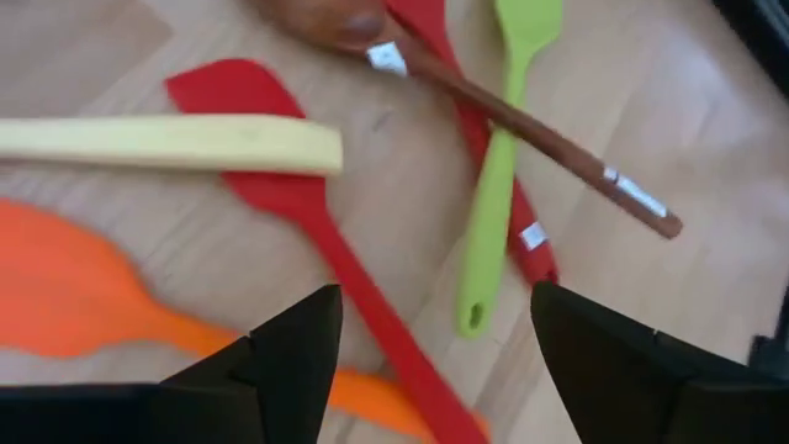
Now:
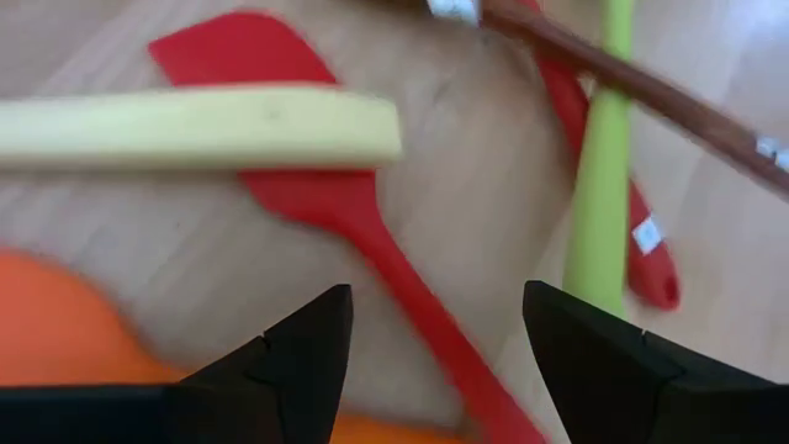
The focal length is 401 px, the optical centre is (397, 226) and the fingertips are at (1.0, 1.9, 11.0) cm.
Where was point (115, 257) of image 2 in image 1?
[131, 230]
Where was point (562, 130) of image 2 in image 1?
[469, 155]
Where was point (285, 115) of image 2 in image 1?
[259, 136]
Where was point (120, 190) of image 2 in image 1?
[136, 182]
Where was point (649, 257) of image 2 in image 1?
[533, 252]
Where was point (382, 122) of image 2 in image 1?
[330, 145]
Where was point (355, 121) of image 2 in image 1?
[310, 143]
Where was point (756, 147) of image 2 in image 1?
[603, 175]
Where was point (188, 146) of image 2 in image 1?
[188, 154]
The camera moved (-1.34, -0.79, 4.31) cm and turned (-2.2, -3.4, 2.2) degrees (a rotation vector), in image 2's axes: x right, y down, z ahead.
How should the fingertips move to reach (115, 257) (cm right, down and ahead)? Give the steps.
Match in image 1: (131, 230)
Lens distortion: small
Without the rotation = (131, 230) rotated by (2.2, 3.4, -2.2) degrees = (164, 224)
Shift in x = 164 − 115 = 49 px
Pixels from centre = 164 − 397 = -233 px
Depth = (focal length × move right − pixels from centre × move ahead) / shift = (401 × (-1.34) − (-233) × 4.31) / 49 = (-537.34 − (-1004.23)) / 49 = 466.89 / 49 = 9.5 cm
Right of the camera = (x − centre x) × depth / focal length = (115 − 397) × 9.5 / 401 = -6.7 cm
Down from the camera = (y − centre y) × depth / focal length = (257 − 226) × 9.5 / 401 = 0.7 cm
From the fingertips = (right, down, depth) − fingertips = (-6.7, 0.7, 9.5) − (1.0, 1.9, 11.0) = (-7.7, -1.2, -1.5) cm
Would the fingertips close on that exact spot? no
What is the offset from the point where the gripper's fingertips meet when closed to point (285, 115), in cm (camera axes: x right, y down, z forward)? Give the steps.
Match in image 1: (259, 136)
Lens distortion: small
Without the rotation = (259, 136) rotated by (2.2, 3.4, -2.2) degrees = (280, 126)
Shift in y = 126 − 115 = 11 px
Pixels from centre = 126 − 226 = -100 px
Depth = (focal length × move down − pixels from centre × move ahead) / shift = (401 × (-0.79) − (-100) × 4.31) / 11 = (-316.79 − (-431)) / 11 = 114.21 / 11 = 10.4 cm
Right of the camera = (x − centre x) × depth / focal length = (285 − 397) × 10.4 / 401 = -2.9 cm
Down from the camera = (y − centre y) × depth / focal length = (115 − 226) × 10.4 / 401 = -2.9 cm
From the fingertips = (right, down, depth) − fingertips = (-2.9, -2.9, 10.4) − (1.0, 1.9, 11.0) = (-3.9, -4.8, -0.6) cm
Would the fingertips close on that exact spot? no
